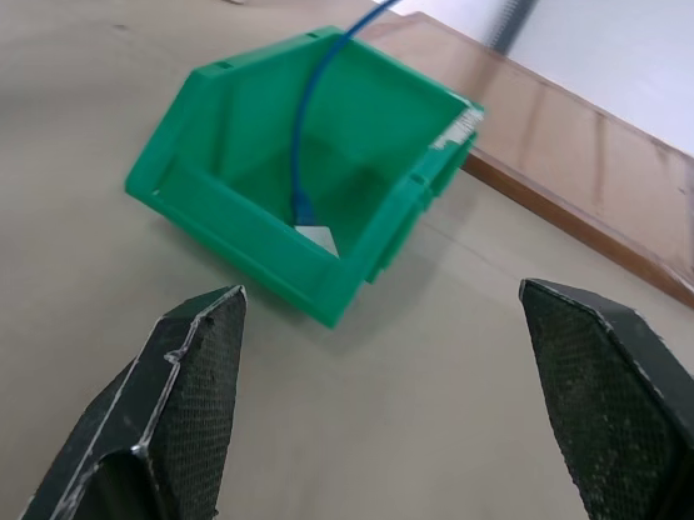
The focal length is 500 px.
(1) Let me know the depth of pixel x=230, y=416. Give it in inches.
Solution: 3.5 inches
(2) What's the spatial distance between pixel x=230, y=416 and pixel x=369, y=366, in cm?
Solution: 14.3 centimetres
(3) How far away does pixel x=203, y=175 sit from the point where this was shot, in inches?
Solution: 8.7 inches
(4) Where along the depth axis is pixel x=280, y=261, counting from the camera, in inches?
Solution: 8.6 inches
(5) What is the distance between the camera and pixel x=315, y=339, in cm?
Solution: 23.2 centimetres
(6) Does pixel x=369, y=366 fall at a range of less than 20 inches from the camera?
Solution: yes
